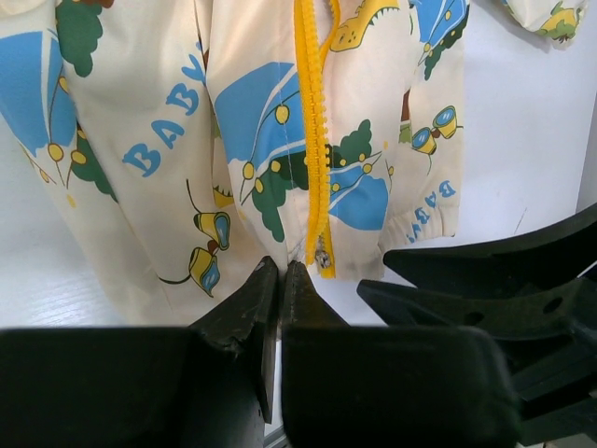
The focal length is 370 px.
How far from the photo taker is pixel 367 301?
0.206 m

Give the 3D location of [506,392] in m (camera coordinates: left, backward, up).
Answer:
(-0.018, -0.031, -0.014)

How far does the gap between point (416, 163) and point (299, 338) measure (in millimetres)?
266

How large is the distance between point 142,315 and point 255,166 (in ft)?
0.332

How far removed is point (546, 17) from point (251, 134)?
364 mm

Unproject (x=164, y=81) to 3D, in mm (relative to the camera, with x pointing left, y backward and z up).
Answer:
(59, -159, 64)

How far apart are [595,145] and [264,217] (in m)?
0.690

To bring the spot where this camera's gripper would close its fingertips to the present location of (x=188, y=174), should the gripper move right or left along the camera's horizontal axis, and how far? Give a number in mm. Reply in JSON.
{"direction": "left", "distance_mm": 48}

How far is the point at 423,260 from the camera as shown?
20.3 cm

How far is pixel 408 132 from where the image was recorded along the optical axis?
0.271 metres

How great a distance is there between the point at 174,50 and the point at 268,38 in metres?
0.048

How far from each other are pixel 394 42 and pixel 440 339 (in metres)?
0.209

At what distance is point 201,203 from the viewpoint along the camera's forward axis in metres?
0.188

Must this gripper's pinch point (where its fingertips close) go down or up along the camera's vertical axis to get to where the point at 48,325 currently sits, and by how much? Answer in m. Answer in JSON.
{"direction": "down", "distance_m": 0.027}

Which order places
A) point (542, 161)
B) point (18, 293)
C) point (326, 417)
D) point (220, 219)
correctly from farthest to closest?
point (542, 161) → point (220, 219) → point (18, 293) → point (326, 417)

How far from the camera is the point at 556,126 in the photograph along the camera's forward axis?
1.573ft

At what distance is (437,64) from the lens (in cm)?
26.2

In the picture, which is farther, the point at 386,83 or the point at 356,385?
the point at 386,83

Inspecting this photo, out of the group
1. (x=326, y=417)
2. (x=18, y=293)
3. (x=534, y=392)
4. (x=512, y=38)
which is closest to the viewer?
(x=326, y=417)

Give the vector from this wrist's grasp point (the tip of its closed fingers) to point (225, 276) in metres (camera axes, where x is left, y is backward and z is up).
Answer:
(0.034, -0.051, -0.010)

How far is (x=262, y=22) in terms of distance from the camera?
0.465 ft

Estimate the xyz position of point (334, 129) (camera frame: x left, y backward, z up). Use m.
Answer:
(-0.019, -0.192, 0.051)

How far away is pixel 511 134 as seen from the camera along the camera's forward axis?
0.402 meters

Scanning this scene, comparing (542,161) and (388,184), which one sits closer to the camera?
(388,184)

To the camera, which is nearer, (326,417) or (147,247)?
(326,417)

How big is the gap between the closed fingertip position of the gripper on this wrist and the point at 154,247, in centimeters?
7.0

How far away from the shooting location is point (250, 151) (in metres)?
0.141
